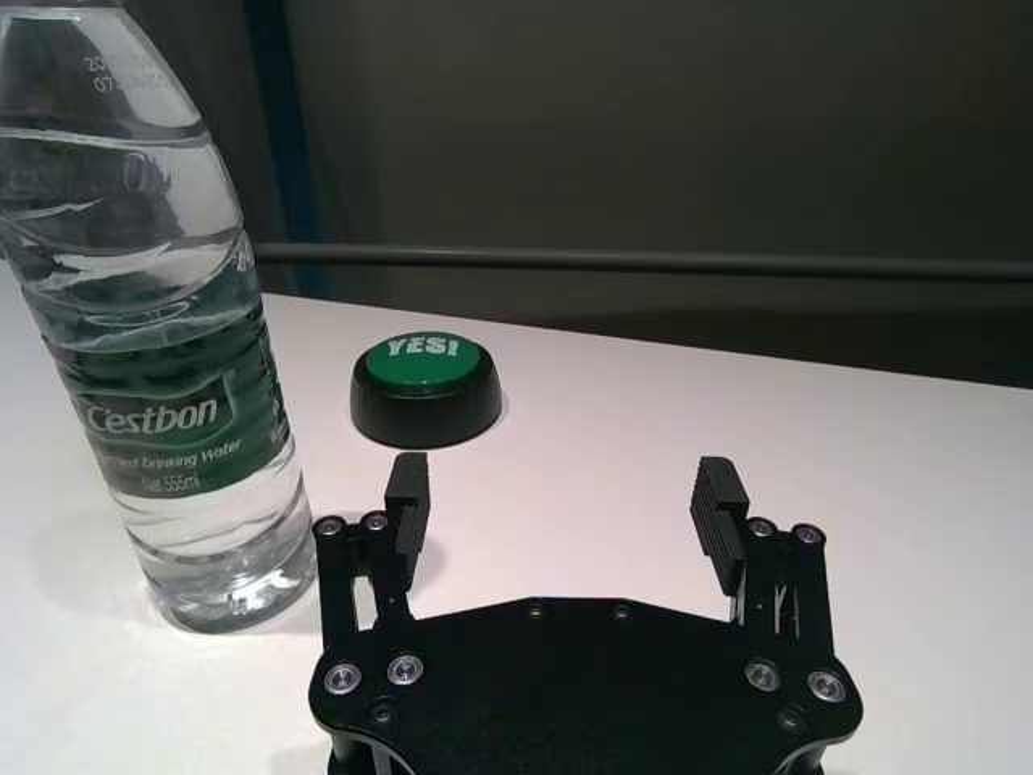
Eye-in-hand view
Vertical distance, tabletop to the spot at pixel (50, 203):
16.2 centimeters
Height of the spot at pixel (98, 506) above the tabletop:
0.0 centimeters
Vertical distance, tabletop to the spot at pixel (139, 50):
19.5 centimeters
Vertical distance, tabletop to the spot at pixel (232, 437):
8.5 centimeters
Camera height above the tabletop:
20.1 centimeters
